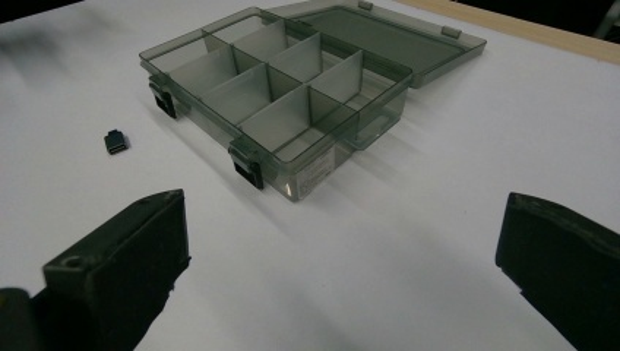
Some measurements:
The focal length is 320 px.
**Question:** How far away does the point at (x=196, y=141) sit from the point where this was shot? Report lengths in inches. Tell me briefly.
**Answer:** From the viewpoint of this photo, the point at (x=196, y=141) is 10.3 in away.

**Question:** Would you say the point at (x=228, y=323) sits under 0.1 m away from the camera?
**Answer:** no

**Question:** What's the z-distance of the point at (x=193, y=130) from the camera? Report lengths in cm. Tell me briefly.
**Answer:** From where the picture was taken, the point at (x=193, y=130) is about 26.9 cm away.

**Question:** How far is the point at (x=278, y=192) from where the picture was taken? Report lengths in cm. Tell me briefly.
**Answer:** Measured from the camera, the point at (x=278, y=192) is 22.0 cm away.

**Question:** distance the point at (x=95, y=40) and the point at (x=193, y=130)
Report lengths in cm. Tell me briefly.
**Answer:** distance from the point at (x=95, y=40) to the point at (x=193, y=130) is roughly 25.2 cm

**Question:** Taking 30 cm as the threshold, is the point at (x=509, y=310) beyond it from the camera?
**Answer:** no

